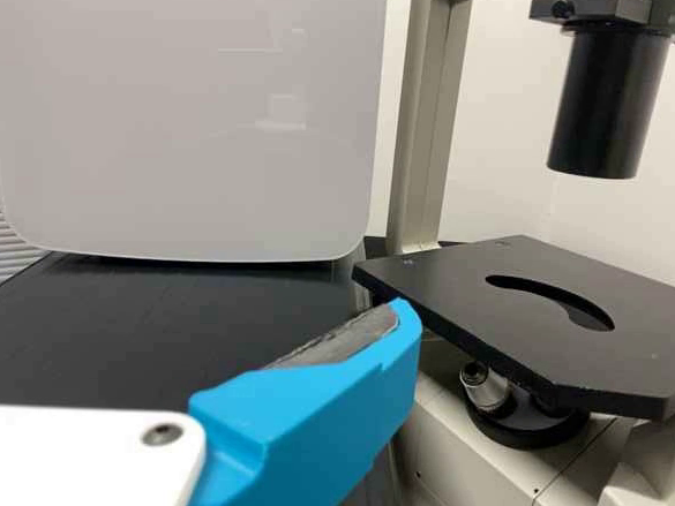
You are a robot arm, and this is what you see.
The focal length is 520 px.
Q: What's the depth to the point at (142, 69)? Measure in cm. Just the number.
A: 44.0
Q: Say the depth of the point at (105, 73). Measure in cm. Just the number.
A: 44.1
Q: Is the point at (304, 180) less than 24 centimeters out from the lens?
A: Nope
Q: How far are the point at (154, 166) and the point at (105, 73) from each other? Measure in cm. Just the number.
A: 8.5
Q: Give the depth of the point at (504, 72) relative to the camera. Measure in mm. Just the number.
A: 818
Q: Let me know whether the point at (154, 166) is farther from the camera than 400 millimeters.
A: Yep
